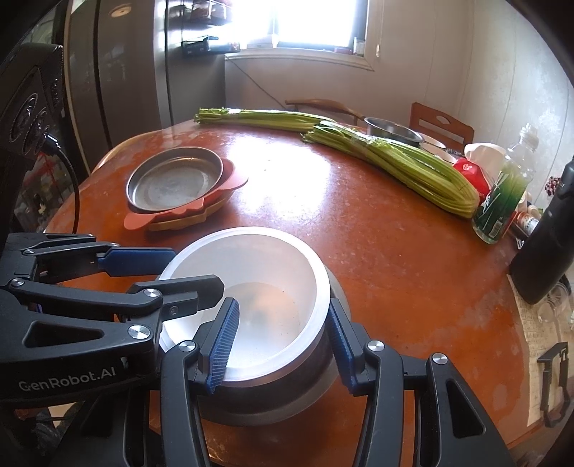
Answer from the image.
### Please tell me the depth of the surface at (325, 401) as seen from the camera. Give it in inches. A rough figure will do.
Roughly 5 in.

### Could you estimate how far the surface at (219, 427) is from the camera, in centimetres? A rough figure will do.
About 12 cm.

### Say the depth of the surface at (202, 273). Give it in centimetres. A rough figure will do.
Its depth is about 15 cm.

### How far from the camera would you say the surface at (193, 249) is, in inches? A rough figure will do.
Close to 6 in.

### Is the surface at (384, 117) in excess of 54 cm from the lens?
Yep.

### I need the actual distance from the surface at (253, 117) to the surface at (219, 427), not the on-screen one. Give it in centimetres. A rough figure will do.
Somewhere around 64 cm.

